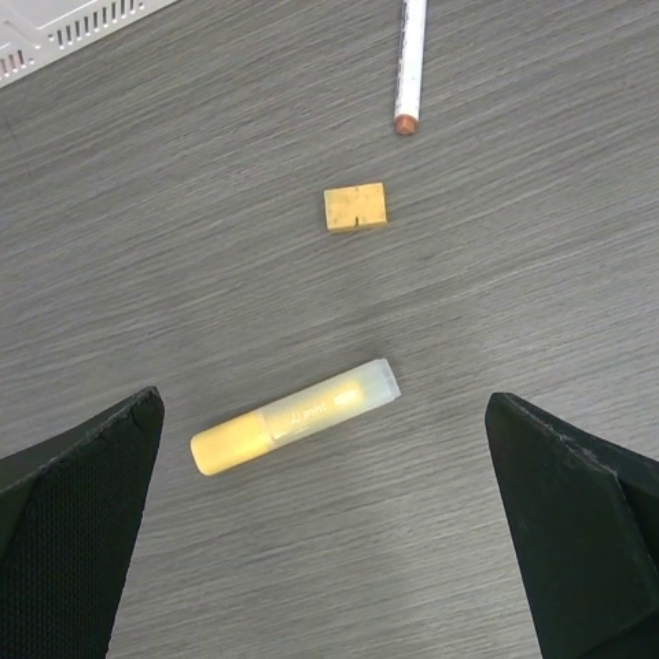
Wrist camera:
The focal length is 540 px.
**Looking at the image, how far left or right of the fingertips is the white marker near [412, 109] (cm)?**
Looks like 4.3 centimetres to the right.

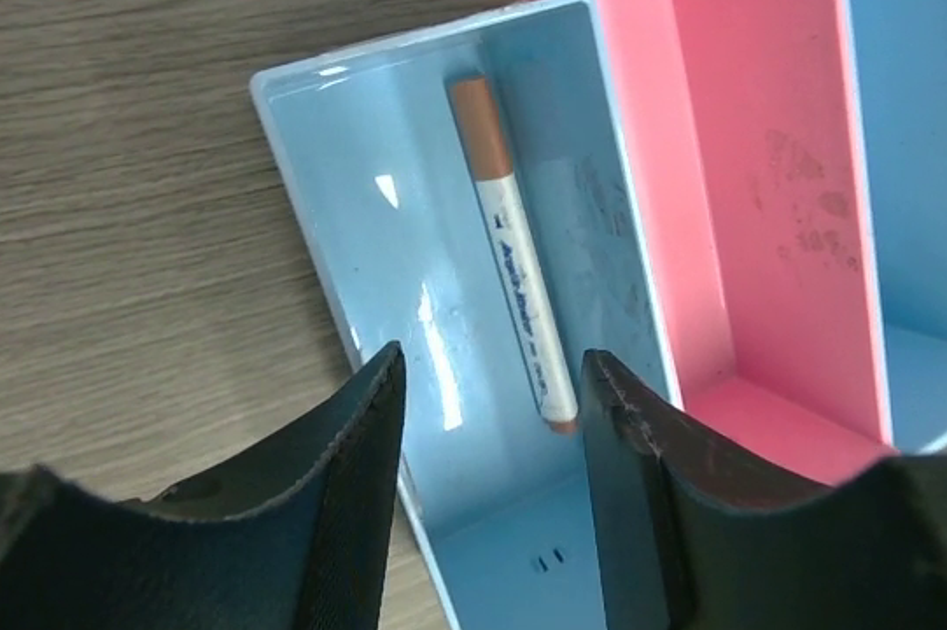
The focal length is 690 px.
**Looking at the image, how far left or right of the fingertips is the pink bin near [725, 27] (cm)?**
Looks like 7.1 centimetres to the right.

